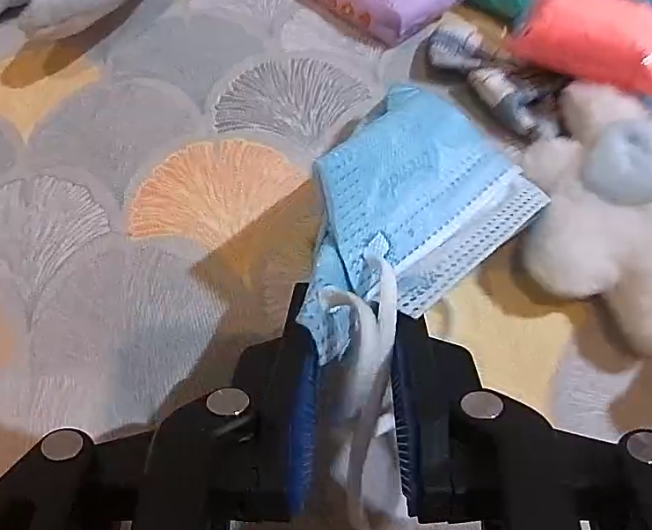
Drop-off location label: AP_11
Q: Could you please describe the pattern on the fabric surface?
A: It has a repeating fan or scallop pattern in grey, yellow and orange.
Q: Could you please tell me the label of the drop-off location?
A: It is AP_11.
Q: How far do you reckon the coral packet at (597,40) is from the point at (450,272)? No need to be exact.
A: 102 mm
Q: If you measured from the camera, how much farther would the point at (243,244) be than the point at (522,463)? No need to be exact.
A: 83 mm
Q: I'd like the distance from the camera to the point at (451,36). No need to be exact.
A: 192 mm
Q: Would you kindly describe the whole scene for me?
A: A black gripper reaches in from the bottom of the view and holds a light blue disposable face mask with white ear loops. Beneath it is a grey, yellow and orange patterned fabric. Around the top and right are a cream plush toy with a light blue part, a coral packet, a purple item and some other colourful objects.
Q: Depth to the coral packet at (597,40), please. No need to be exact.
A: 156 mm
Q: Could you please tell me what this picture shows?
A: A black two-fingered gripper is holding a folded light blue face mask above a patterned fabric surface, with a plush toy and other soft items nearby.
